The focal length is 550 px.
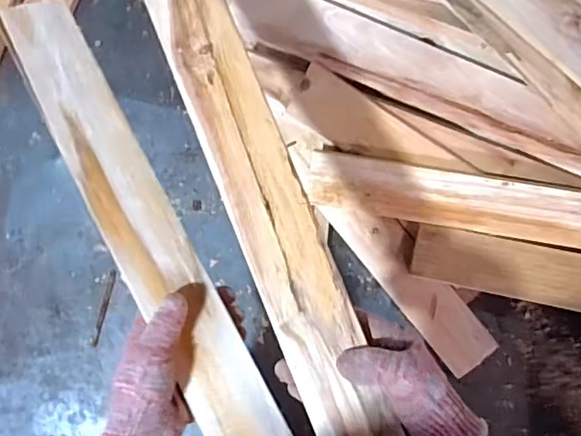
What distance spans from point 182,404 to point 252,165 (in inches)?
8.65

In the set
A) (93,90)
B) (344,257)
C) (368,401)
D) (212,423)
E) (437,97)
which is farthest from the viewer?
(344,257)

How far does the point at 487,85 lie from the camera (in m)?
0.62

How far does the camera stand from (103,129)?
21.26 inches

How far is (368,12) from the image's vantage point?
2.042ft

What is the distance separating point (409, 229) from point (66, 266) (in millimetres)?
453

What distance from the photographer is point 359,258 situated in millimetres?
696

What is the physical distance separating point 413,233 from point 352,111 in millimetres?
171

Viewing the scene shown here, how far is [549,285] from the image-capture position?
0.66 meters

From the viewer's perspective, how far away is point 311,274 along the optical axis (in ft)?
1.50

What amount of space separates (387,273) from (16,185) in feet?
1.68

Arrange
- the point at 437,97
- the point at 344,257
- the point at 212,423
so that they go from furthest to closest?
the point at 344,257 > the point at 437,97 > the point at 212,423

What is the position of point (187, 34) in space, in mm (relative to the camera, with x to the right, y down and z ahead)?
(-92, -164, 494)

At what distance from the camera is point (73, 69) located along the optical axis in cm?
54.8

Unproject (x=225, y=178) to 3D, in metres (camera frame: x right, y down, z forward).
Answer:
(-0.056, -0.034, 0.479)

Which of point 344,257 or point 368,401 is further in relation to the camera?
point 344,257

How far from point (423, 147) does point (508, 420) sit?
1.180ft

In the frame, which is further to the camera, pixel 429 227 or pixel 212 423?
pixel 429 227

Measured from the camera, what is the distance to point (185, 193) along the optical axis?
2.479 feet

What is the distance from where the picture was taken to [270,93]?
671mm

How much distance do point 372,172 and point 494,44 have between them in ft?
0.65

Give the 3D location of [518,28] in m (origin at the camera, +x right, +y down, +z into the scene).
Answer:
(0.249, -0.206, 0.592)

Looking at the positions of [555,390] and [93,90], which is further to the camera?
[555,390]
